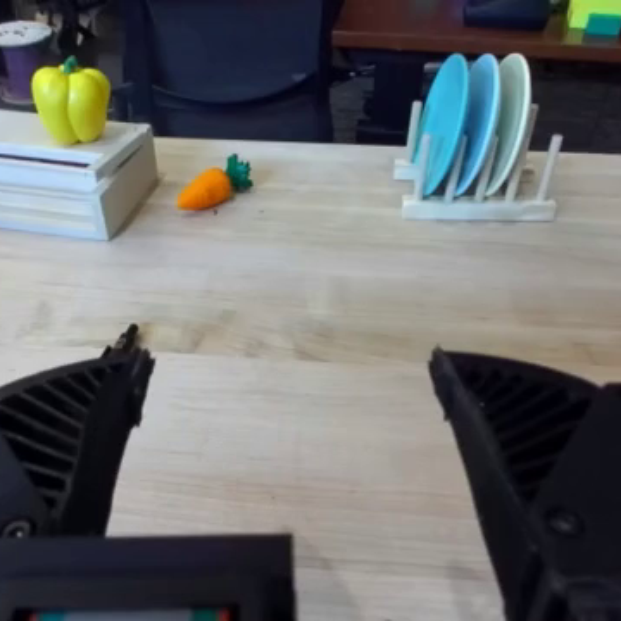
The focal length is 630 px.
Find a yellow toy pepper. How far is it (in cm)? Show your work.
Position in the image: (68, 87)
Edges: (40, 114), (109, 87)
Span in pixels = sqrt((109 - 40)^2 + (114 - 87)^2) = 74 px
Physical span ≈ 5.7 cm
Depth = focal length * physical span / span in pixels = 630 * 5.7 / 74 = 48.5 cm
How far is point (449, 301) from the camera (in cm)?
45.0
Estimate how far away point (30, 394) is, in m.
0.154
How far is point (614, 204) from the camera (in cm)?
55.4
